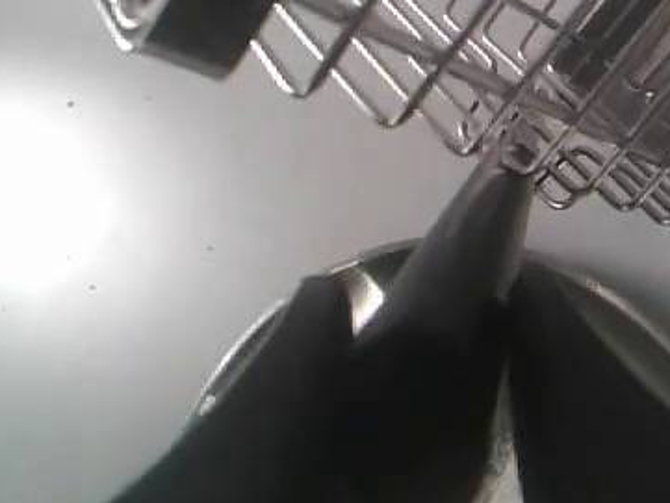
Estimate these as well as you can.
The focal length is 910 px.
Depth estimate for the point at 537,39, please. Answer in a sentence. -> Measured from the camera, the point at 537,39 is 12.8 inches away.
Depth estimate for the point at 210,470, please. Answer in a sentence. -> Measured from the camera, the point at 210,470 is 3.2 inches away.
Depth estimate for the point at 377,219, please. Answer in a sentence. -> Measured from the camera, the point at 377,219 is 14.3 inches away.
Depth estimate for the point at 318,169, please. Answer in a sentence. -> Measured from the camera, the point at 318,169 is 15.5 inches away.
